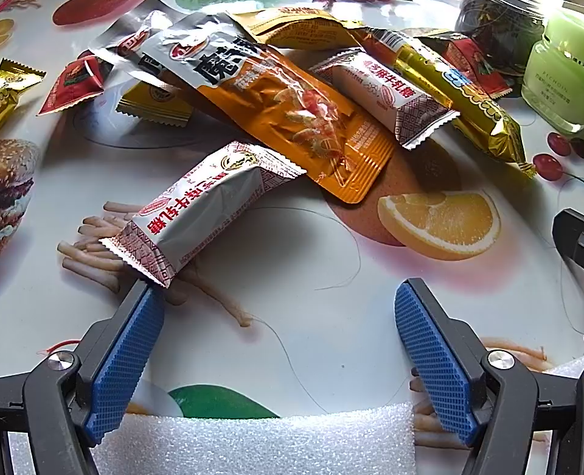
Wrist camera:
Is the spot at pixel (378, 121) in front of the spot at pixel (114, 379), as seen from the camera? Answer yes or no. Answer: no
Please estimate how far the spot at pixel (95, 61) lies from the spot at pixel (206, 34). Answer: 63 mm
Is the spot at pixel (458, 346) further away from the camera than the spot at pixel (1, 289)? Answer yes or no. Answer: no
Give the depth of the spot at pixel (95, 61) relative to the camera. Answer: 161 mm
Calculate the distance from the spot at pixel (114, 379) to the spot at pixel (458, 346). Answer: 82 mm
